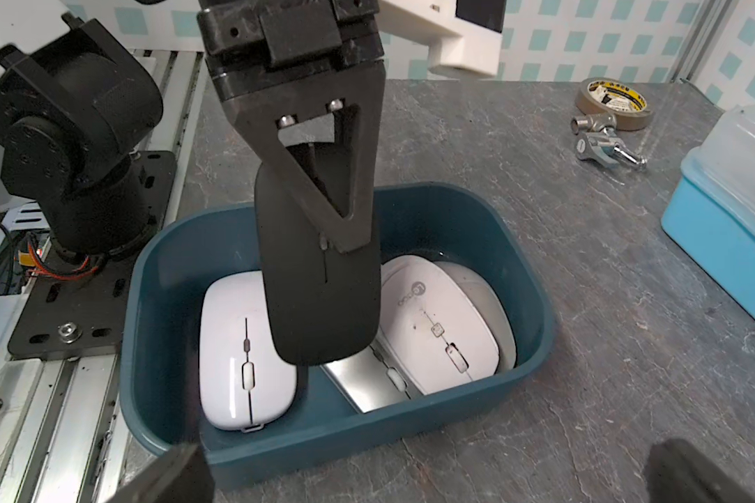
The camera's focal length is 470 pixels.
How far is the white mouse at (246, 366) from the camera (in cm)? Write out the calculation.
Real size ≈ 10.2 cm
Opposite edges: (244, 272), (249, 430)
Size in the image = √((249 − 244)² + (430 − 272)²) = 158 px
Distance from the camera = focal length × real size / size in the image = 470 × 10.2 / 158 = 30.3 cm
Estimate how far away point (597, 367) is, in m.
0.352
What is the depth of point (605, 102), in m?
0.628
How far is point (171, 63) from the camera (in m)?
0.573
